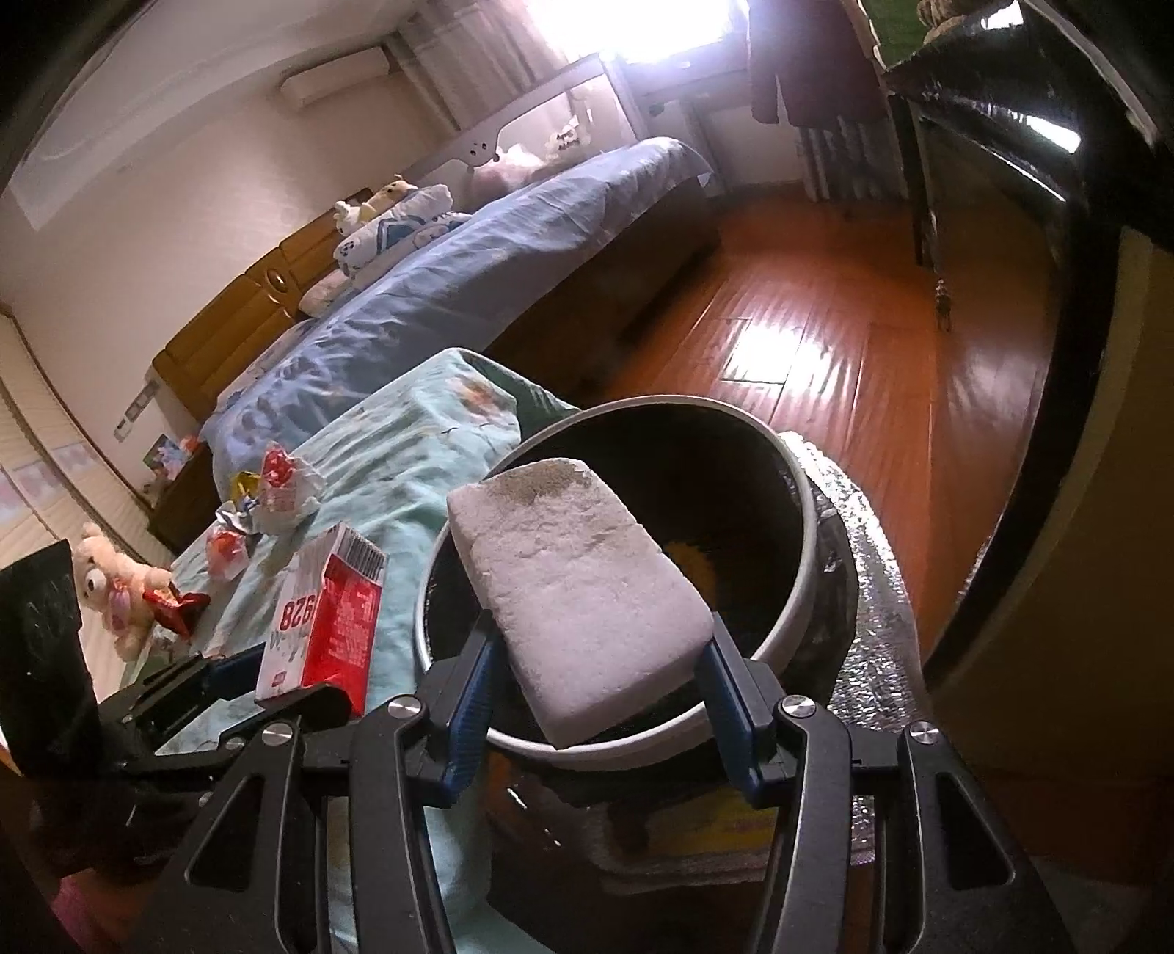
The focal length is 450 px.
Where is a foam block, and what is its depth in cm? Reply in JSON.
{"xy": [605, 627], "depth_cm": 10.1}
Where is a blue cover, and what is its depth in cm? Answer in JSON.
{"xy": [454, 293], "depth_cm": 77.1}
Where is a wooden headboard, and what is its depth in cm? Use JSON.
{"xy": [254, 306], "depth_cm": 186.6}
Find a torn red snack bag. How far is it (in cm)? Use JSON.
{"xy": [291, 485], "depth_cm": 30.4}
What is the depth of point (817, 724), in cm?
6.9
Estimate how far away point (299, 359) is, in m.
0.657
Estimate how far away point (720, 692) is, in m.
0.088
